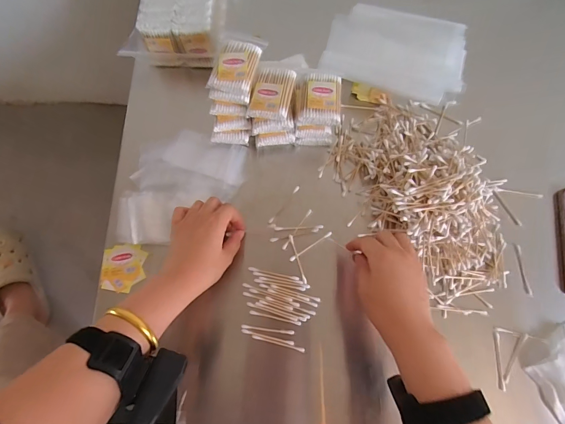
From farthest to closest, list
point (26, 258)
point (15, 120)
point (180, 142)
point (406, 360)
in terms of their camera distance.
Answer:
1. point (15, 120)
2. point (26, 258)
3. point (180, 142)
4. point (406, 360)

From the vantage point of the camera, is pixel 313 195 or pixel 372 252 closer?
pixel 372 252

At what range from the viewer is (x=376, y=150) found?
19.44 inches

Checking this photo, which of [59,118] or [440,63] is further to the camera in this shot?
[59,118]

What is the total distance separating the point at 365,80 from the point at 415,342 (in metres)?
0.391

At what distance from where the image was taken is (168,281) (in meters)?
0.371

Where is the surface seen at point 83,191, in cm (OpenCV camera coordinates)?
(-57.1, -6.0, 97.0)

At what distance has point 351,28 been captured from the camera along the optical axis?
0.557 metres

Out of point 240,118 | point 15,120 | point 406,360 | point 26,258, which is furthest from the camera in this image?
point 15,120

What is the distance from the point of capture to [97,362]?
286mm

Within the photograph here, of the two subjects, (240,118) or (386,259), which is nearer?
(386,259)

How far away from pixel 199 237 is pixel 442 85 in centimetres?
42.7

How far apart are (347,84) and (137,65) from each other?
34.8 centimetres

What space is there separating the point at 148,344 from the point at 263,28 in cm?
58.6

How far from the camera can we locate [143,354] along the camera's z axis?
32.5 cm

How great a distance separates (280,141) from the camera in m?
0.502

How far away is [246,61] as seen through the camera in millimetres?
451

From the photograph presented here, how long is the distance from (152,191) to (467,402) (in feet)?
1.475

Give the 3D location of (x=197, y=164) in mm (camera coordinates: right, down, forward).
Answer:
(-130, -72, 514)

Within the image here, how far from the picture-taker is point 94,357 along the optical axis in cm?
28.9

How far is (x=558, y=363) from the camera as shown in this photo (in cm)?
42.6

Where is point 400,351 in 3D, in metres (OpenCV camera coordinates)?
(0.113, 0.133, 0.323)

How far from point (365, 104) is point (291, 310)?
0.348 m
